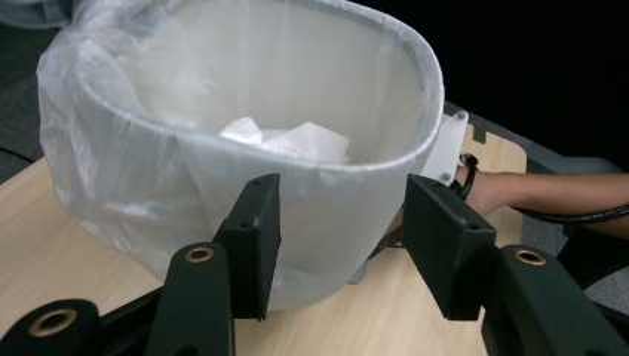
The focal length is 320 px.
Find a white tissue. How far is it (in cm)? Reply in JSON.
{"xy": [309, 143], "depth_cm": 28.8}
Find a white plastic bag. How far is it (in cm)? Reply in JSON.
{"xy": [160, 68], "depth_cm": 21.7}
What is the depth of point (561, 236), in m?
1.293
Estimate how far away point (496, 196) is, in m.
0.354
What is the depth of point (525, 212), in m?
0.390
